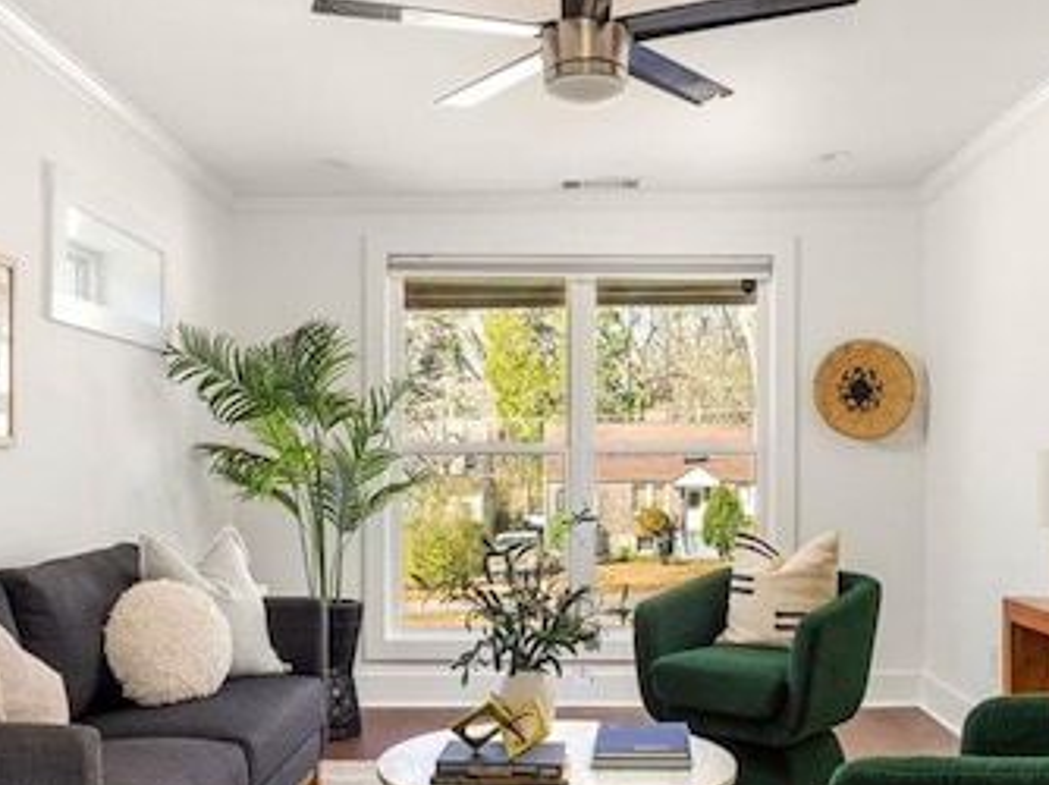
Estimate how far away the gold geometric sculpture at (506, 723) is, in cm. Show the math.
Opposite edges: (452, 725), (550, 728)
Real size: about 23.7 cm
Size in pixels = sqrt((550 - 452)^2 + (728 - 725)^2) = 98 px
Focal length: about 1110 px
Depth = focal length * real size / size in pixels = 1110 * 23.7 / 98 = 268.4 cm
